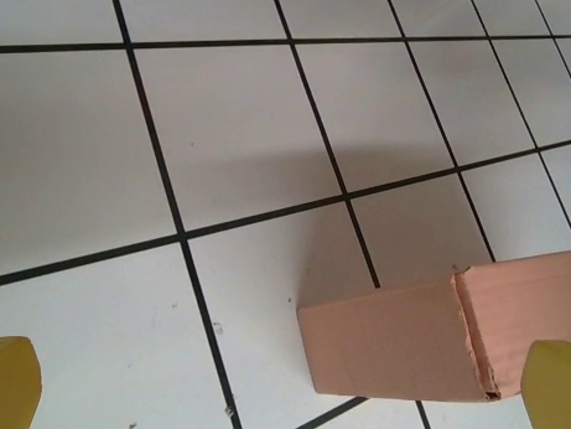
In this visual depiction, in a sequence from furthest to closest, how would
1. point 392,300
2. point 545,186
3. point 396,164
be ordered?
point 545,186
point 396,164
point 392,300

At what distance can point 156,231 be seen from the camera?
22.1 cm

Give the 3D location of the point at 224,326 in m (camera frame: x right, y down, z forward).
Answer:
(-0.028, 0.051, 0.225)

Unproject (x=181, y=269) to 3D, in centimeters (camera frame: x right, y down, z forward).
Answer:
(-4.7, 2.5, 22.2)

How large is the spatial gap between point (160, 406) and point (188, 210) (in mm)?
85

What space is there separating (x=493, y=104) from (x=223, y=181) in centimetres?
24.1

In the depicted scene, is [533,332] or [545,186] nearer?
[533,332]

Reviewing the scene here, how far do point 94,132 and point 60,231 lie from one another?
0.048m

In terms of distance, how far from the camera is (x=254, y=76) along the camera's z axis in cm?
27.1

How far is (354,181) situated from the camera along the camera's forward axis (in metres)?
0.286

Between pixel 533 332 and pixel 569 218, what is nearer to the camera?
pixel 533 332

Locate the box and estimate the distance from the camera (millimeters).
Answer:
[400, 337], 185 millimeters

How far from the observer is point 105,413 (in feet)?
0.633

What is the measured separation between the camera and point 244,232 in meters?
0.243

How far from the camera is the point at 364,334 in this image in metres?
0.202

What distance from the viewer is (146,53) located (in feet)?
0.796

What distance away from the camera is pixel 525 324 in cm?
16.9

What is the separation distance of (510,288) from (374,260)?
0.110 m
